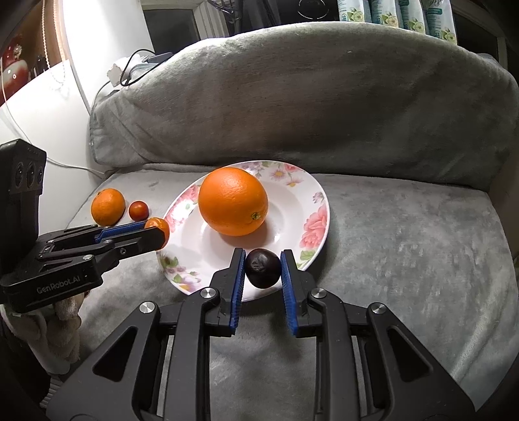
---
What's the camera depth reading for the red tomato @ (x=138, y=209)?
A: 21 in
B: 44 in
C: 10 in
C: 10 in
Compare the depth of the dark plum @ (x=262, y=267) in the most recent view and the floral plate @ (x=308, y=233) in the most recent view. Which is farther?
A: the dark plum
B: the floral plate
B: the floral plate
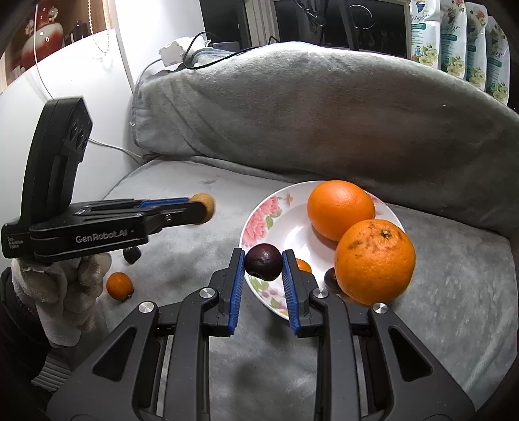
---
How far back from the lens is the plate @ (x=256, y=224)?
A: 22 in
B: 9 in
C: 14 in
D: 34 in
B: 9 in
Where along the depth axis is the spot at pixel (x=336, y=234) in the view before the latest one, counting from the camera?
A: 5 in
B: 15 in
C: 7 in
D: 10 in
C: 7 in
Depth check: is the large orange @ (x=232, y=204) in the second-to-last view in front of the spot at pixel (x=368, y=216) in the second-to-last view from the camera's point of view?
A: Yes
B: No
A: Yes
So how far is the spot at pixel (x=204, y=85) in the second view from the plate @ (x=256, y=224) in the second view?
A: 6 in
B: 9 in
B: 9 in
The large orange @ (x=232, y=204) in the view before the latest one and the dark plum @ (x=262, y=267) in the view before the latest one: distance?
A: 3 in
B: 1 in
A: 3 in
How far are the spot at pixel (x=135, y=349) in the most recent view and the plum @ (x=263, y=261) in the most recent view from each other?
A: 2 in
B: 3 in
B: 3 in
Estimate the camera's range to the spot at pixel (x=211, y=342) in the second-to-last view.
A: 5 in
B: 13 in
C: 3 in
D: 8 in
A: 5 in
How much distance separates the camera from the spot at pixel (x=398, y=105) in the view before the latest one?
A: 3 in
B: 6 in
B: 6 in
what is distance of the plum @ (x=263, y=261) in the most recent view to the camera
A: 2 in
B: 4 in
B: 4 in
